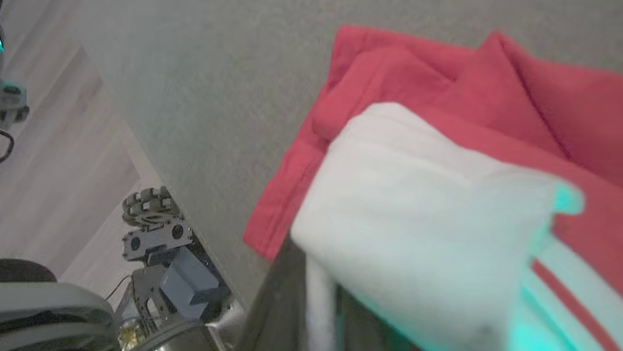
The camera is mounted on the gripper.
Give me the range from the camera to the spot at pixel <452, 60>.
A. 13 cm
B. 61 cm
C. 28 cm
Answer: A. 13 cm
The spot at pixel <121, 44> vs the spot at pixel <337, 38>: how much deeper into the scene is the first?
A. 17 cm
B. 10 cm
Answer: A. 17 cm
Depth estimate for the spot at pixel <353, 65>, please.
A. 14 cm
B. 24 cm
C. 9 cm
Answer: A. 14 cm
